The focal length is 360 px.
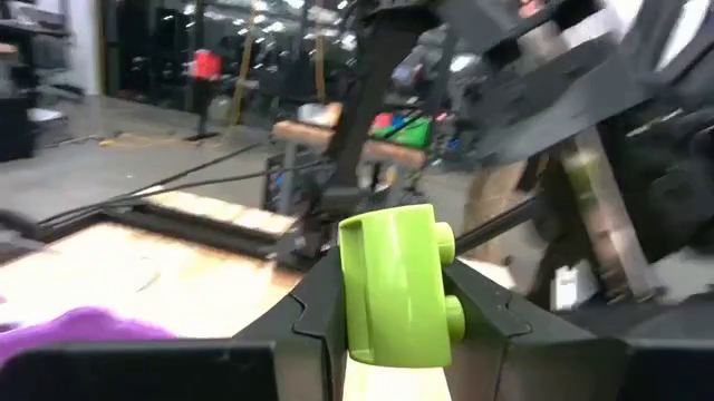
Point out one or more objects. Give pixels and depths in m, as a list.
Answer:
- lime-green brick [397,283]: 0.076 m

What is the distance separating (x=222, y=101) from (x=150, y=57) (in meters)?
1.12

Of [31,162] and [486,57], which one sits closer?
[486,57]

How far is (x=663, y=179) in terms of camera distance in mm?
147

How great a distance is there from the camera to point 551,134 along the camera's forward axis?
14.5cm

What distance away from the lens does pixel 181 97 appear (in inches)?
184.82

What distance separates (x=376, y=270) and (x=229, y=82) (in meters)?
4.50

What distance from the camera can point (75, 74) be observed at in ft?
14.39

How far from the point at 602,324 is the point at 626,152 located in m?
0.07

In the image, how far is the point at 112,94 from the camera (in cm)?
472.4

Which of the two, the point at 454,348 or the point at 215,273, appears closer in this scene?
the point at 454,348

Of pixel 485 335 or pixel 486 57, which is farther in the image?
pixel 486 57

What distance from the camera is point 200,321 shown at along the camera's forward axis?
0.43 metres

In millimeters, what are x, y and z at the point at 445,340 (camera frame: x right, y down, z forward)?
(17, 27, 72)

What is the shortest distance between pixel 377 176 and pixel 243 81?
2.09 meters

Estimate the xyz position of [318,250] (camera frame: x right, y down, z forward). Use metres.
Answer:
(-0.064, 0.072, 0.568)

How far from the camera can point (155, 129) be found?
4268 mm

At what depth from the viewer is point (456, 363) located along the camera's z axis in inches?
3.14
